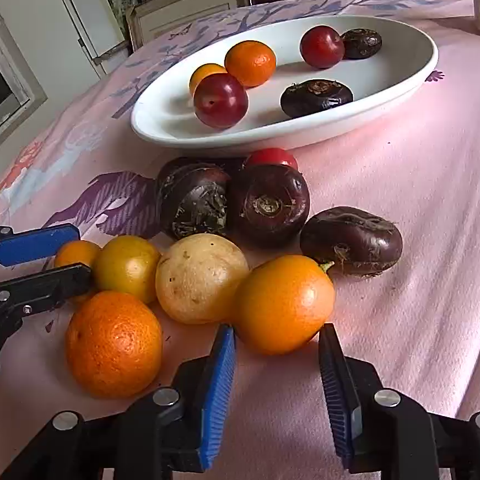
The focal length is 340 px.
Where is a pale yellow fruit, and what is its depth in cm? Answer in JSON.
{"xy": [200, 274], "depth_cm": 13.4}
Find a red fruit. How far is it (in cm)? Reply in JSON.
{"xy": [221, 97], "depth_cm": 21.4}
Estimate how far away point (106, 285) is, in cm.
14.9
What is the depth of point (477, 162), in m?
0.165
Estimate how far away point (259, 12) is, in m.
0.506
